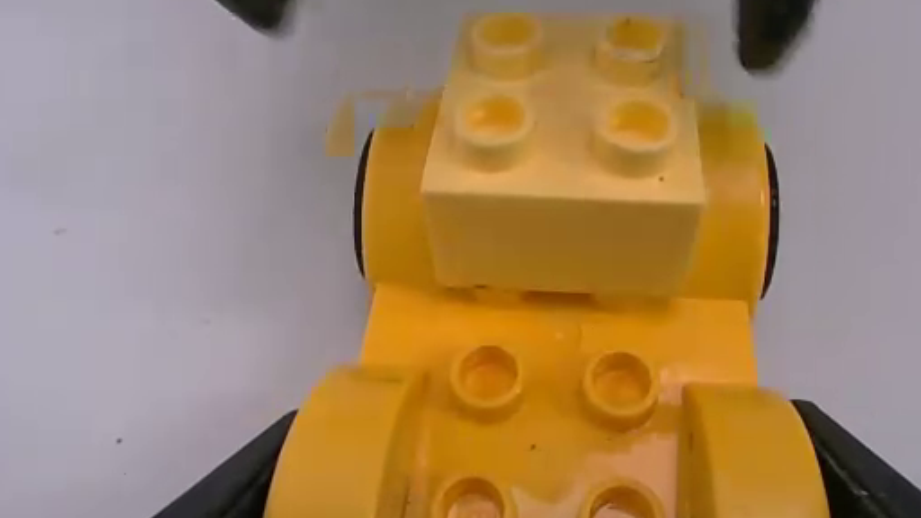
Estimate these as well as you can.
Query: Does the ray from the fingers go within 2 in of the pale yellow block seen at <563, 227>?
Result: yes
